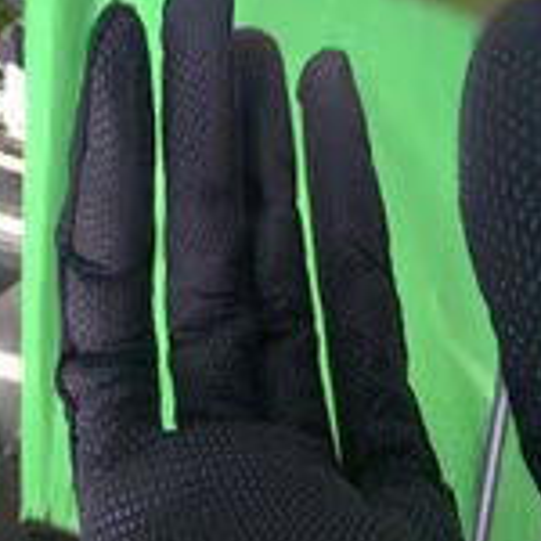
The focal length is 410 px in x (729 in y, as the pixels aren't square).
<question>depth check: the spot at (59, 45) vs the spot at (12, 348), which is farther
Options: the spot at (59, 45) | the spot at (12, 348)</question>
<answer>the spot at (12, 348)</answer>
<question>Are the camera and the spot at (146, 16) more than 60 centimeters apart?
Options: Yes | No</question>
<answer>Yes</answer>
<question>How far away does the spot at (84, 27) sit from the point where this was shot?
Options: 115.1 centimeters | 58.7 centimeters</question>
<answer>115.1 centimeters</answer>
